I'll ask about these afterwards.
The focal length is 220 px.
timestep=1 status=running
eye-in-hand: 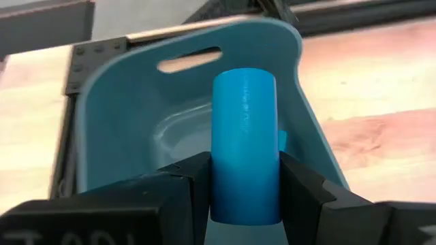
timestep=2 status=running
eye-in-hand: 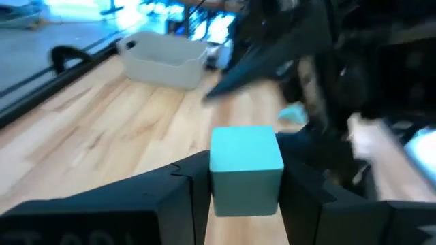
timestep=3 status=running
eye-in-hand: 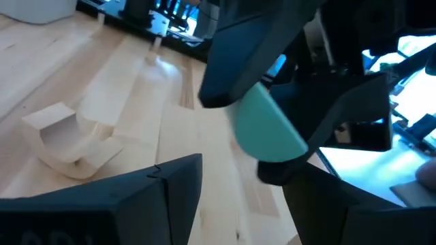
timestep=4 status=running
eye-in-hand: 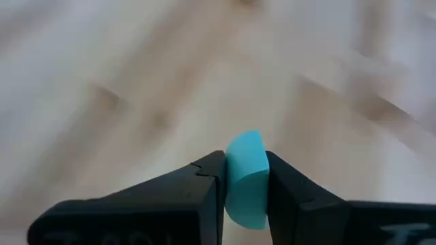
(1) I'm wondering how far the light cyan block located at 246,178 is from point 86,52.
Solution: 9.0 inches
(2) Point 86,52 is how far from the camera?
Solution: 9.0 inches
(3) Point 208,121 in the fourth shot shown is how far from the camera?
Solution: 8.4 inches
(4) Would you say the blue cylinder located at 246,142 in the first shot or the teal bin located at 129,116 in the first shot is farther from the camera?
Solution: the teal bin
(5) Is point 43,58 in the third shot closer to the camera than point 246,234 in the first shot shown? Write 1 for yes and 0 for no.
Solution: 0
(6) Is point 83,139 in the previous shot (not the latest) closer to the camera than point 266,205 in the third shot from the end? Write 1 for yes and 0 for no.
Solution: 0
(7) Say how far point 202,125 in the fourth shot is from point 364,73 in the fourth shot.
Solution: 8.2 inches
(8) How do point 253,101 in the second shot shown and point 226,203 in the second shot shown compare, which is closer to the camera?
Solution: point 226,203 in the second shot shown
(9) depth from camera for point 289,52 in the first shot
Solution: 5.9 inches
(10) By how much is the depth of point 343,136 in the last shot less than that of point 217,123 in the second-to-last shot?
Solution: 3.5 inches
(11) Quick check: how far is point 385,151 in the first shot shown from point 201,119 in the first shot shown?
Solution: 6.5 inches
